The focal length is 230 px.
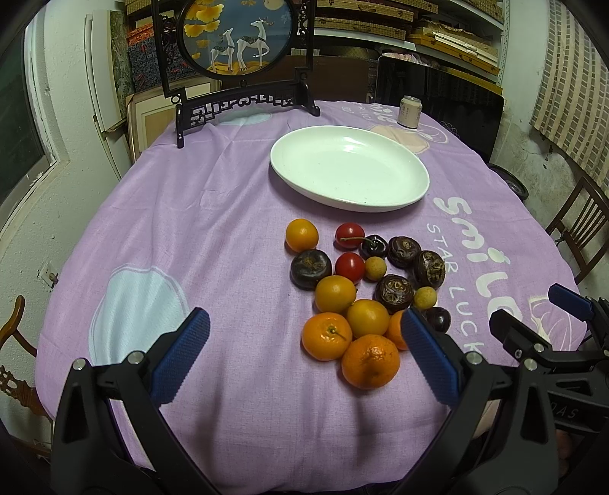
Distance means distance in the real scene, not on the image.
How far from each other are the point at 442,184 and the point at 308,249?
0.302 m

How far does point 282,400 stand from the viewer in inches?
5.95

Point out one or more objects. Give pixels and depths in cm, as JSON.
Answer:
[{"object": "drink can", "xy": [409, 111], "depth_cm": 53.4}, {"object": "empty white plate", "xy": [350, 173], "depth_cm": 35.9}, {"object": "black stand", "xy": [238, 57], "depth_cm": 42.6}]

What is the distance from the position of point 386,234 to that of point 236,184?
228 millimetres

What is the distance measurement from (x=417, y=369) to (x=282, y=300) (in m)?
0.143

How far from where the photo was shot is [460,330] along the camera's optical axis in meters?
0.190

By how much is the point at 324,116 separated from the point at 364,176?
331 millimetres

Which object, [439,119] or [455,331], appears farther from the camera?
[439,119]

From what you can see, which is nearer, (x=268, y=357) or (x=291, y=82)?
(x=268, y=357)

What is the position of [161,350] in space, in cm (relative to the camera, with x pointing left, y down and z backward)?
(5.2, 4.0, -6.8)

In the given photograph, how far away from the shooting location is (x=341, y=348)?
16.2 centimetres

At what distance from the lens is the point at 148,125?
1055 millimetres

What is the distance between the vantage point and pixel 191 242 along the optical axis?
251 mm

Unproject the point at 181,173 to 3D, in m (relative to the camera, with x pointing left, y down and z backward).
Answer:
(0.225, -0.127, -0.374)

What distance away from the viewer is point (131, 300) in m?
0.195

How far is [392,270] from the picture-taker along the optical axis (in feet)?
0.797

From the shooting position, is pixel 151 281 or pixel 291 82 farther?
pixel 291 82

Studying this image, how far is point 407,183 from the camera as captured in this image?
0.348m
